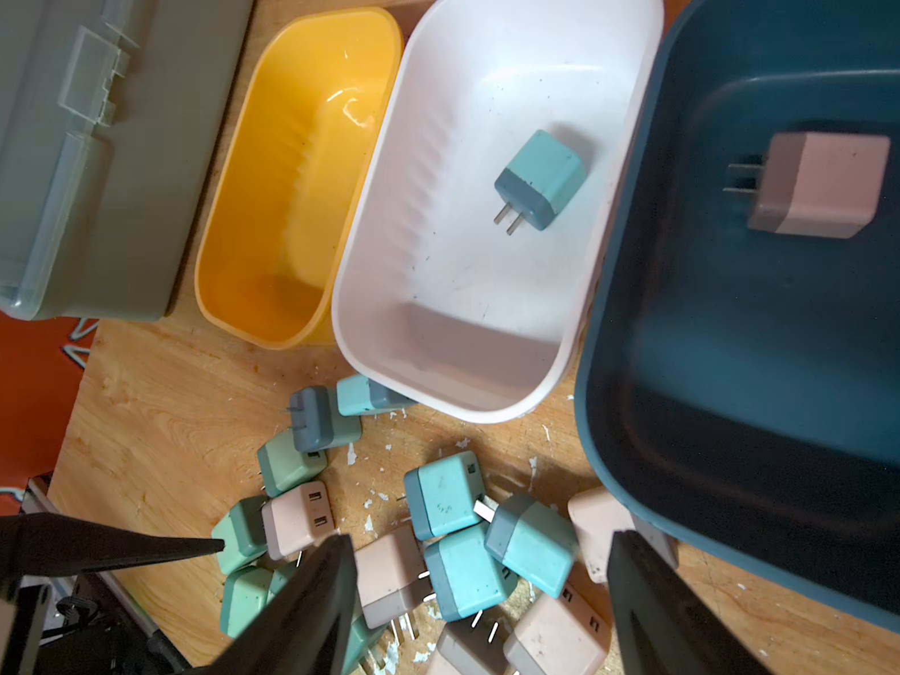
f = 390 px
Prompt: In this wrist-cam shot, is the teal plug at (540, 179) on the left or the right side of the fingers?
Response: right

Prompt: Is the robot's tool lined up with the white tray at (460, 303), allowing 12 millimetres of error? Write 1 for yes and 0 for no.
Response: 0

Prompt: I want to know how far the white tray at (460, 303) is from the camera. Use mm.
Response: 287 millimetres

Prompt: Which way is the yellow tray at (327, 70) from the fingertips, left or right, and how far? Use mm.
Response: left: 146 millimetres

Prompt: How far are the tips of the gripper jaws from the dark blue tray at (811, 382)? Use mm.
Response: 195 millimetres

Prompt: How far must the end effector move forward until its tips are level with the teal plug at (540, 179)? Use mm.
Response: 196 millimetres

